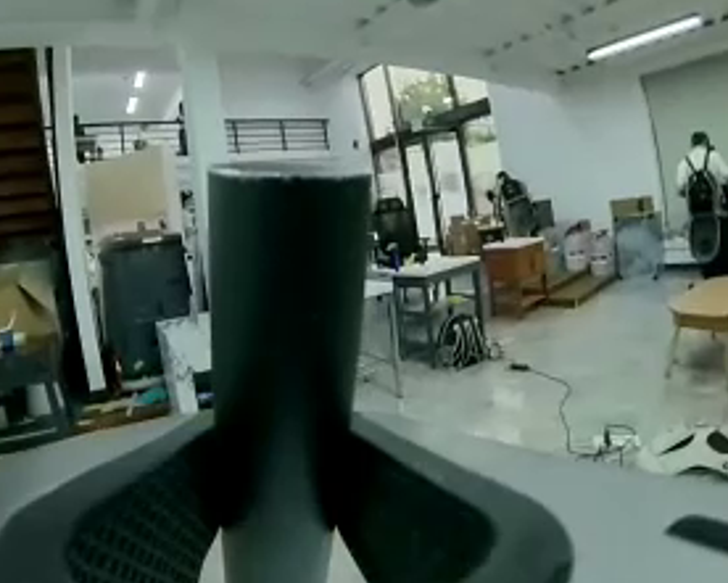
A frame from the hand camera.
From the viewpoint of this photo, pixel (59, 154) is 197 cm away.
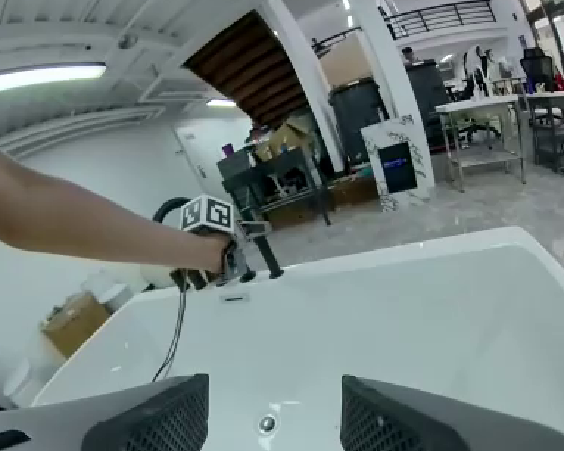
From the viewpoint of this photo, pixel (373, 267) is 45 cm away.
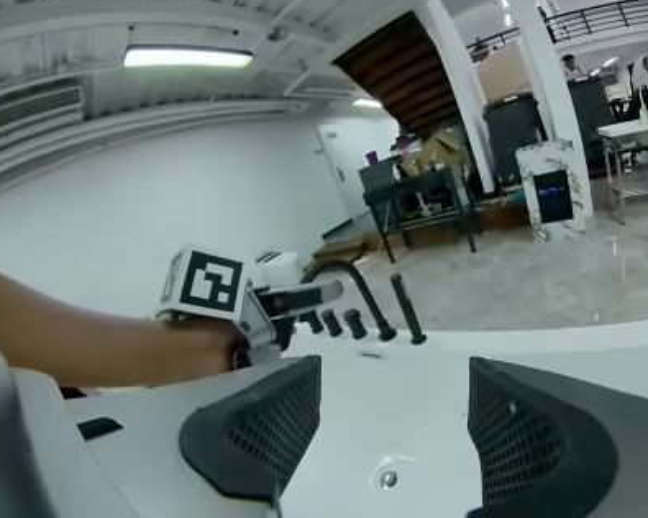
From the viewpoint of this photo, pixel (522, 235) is 184 cm away.
